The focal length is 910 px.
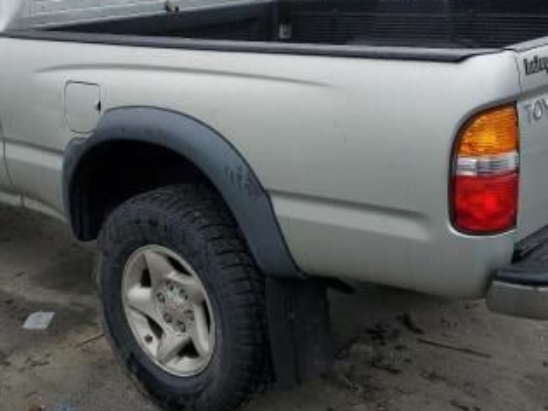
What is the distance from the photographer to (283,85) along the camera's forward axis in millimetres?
2655

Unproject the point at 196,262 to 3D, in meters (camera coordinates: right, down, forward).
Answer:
(-0.25, 0.19, 2.98)

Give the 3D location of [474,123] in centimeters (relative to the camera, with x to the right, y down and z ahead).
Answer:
(50, -21, 233)

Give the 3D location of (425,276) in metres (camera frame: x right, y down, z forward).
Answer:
(0.41, 0.19, 2.53)

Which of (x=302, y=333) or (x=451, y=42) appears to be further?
(x=451, y=42)

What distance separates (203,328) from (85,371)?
0.77 meters

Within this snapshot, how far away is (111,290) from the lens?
3.36 m

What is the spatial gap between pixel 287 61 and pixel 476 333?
1770 mm

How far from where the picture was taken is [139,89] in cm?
307

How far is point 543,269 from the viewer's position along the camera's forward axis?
2.47 metres

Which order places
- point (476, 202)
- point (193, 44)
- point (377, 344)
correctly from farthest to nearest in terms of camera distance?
point (377, 344) → point (193, 44) → point (476, 202)

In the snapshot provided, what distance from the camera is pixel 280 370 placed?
9.73 ft

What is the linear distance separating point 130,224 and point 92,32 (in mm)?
1049

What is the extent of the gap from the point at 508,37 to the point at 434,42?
0.37m

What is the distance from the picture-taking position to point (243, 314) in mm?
2924

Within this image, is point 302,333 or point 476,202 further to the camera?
point 302,333

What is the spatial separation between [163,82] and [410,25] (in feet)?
5.83

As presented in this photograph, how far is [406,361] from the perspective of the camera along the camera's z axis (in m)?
3.69

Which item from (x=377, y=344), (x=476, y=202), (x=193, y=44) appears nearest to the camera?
(x=476, y=202)

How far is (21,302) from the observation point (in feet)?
14.3

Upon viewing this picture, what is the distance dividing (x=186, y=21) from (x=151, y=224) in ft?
4.91

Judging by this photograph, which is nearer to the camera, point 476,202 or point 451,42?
point 476,202

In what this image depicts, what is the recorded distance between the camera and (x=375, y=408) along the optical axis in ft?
11.0
